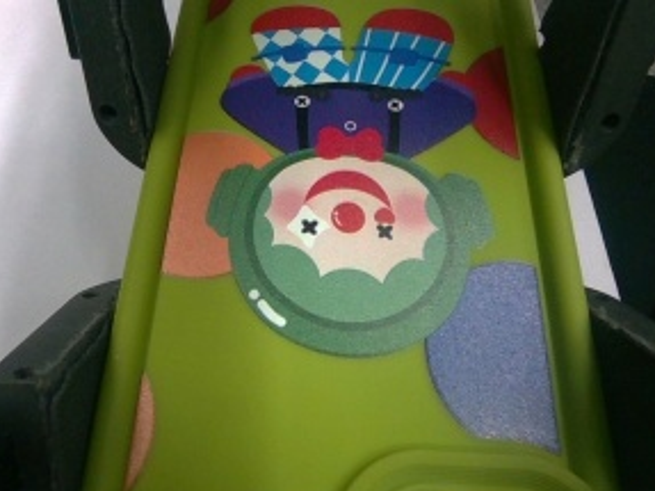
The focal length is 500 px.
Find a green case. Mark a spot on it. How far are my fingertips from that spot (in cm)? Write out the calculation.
Where the fingertips would meet: pixel (334, 307), depth ~ 11.4 cm
Green case: pixel (350, 398), depth ~ 6.9 cm
Ahead = object depth - fingertip depth = 6.9 - 11.4 = -4.5 cm
Right of the fingertips ~ -0.1 cm
Down from the fingertips ~ 1.0 cm
Straight-line distance = sqrt(ahead**2 + right**2 + down**2) = sqrt((-4.5)**2 + (-0.1)**2 + 1.0**2) = 4.6 cm
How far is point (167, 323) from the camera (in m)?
0.074
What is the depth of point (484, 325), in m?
0.074
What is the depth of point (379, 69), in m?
0.090
